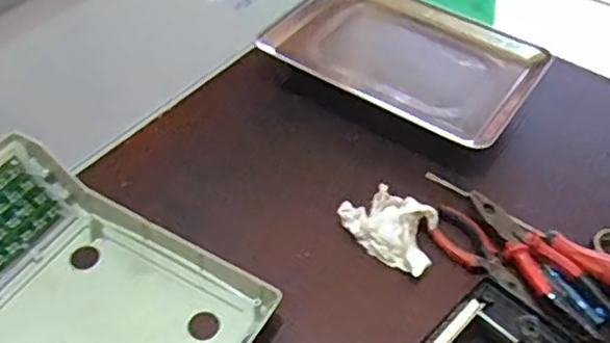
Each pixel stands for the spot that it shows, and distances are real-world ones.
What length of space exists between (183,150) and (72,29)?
2.034 feet

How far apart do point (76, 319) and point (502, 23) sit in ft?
7.29

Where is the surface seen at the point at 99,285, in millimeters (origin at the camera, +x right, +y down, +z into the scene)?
(-203, 112, 619)

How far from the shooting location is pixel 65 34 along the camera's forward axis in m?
1.23

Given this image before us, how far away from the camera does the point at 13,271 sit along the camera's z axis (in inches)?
24.45

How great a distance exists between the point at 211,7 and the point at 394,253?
0.89 m

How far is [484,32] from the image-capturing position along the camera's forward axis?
857 millimetres

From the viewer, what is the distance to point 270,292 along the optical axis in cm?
58.2

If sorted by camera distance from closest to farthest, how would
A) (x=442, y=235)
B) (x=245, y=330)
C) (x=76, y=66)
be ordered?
(x=245, y=330) → (x=442, y=235) → (x=76, y=66)

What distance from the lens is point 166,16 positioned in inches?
52.20

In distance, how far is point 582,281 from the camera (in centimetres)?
62.9

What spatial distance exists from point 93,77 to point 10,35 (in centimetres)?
16.9

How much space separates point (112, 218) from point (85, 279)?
7.9cm

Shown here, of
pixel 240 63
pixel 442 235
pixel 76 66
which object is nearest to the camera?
pixel 442 235

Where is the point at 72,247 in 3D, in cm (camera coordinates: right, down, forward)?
(-24.0, 7.9, 64.7)

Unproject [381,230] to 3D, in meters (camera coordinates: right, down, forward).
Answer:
(0.081, 0.062, 0.662)

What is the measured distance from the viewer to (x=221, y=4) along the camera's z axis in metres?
1.36

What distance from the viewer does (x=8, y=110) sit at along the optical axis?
1.17 meters

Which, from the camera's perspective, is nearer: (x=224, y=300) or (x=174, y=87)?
(x=224, y=300)

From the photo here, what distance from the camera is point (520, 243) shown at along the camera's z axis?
650 mm

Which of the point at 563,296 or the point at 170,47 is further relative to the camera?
the point at 170,47

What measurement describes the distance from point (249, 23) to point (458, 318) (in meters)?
1.04

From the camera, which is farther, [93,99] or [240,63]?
[93,99]
